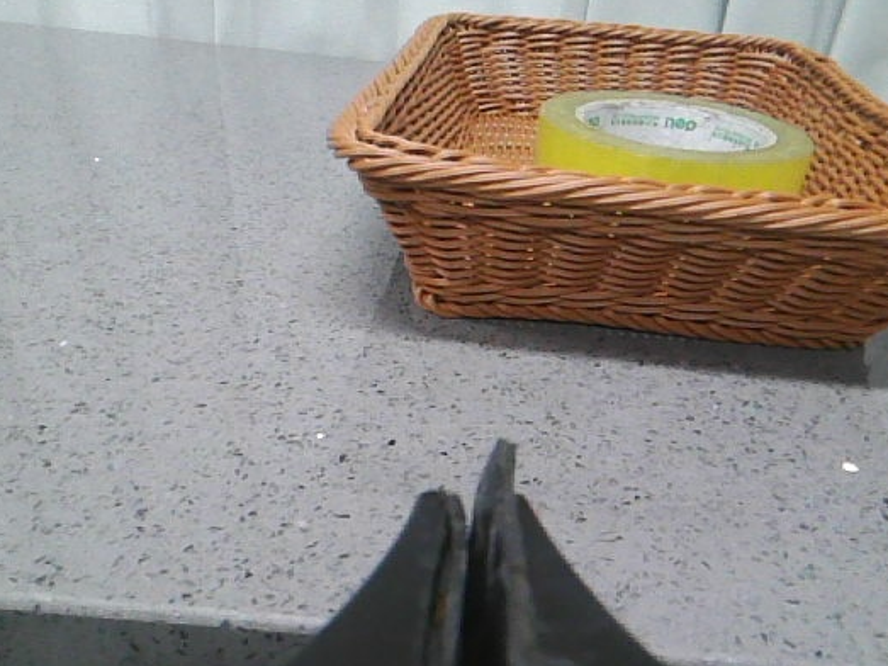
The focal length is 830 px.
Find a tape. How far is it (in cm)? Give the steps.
Position in the image: (590, 128)
Opposite edges: (538, 123), (811, 154)
Apparent size = √((811 - 538)² + (154 - 123)²) = 275 px
Real size ≈ 10.4 cm
Depth = focal length × real size / apparent size = 830 × 10.4 / 275 = 31.4 cm
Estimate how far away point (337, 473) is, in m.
0.228
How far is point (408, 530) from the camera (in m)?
0.100
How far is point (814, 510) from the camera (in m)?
0.233
